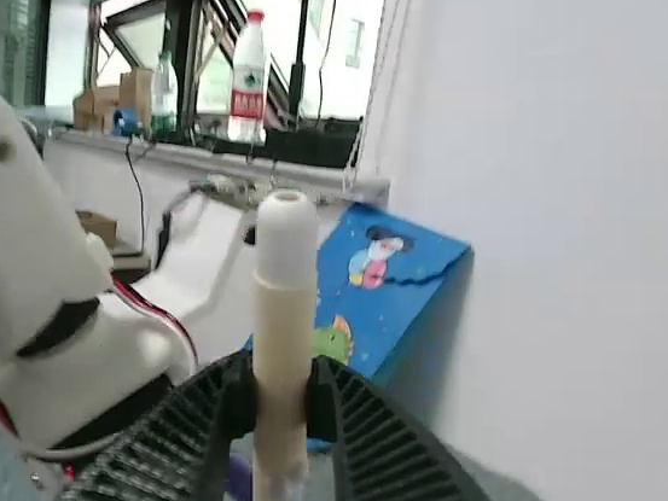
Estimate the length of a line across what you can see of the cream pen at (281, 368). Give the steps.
True span ≈ 1.3 cm
Endpoints: (253, 368), (310, 370)
Span in the image = √((310 - 253)² + (370 - 368)²) = 57 px
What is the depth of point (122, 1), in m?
2.007
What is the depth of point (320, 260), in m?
0.658
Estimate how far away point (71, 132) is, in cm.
172.2
